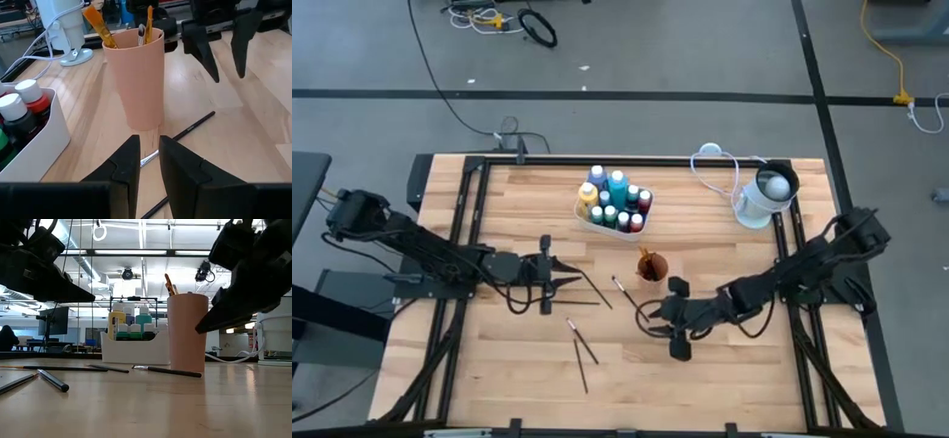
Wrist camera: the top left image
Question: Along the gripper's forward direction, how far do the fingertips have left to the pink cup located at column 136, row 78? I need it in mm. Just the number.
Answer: 140

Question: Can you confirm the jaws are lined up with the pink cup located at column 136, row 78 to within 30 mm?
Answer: Yes

